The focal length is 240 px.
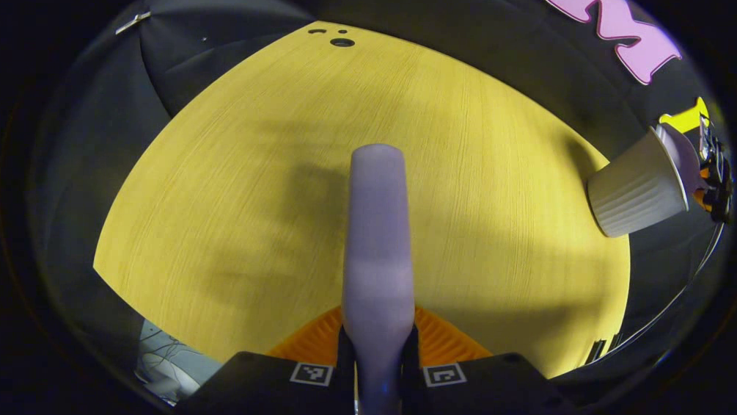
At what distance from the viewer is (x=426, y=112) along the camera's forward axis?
33.7 cm

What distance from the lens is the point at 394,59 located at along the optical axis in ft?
1.26

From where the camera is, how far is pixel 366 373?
93 mm

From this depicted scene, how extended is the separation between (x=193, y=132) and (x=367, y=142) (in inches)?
10.16

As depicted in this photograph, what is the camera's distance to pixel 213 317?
181mm

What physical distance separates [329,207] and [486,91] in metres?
0.44

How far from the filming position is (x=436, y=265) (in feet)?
0.82

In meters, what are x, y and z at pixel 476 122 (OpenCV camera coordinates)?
(0.187, -0.168, 0.353)

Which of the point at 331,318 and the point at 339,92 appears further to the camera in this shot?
the point at 339,92

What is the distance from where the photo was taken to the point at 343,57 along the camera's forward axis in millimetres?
362

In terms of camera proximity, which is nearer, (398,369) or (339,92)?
(398,369)

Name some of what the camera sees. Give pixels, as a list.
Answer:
- broom (378, 226)

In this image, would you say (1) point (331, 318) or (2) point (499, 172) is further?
(2) point (499, 172)

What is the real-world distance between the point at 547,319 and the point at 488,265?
17.0 cm

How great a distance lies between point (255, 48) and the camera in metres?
0.42

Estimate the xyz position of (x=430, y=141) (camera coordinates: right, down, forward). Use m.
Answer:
(0.088, -0.107, 0.315)

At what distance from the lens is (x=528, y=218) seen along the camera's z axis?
0.30 m

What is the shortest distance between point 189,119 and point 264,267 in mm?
282
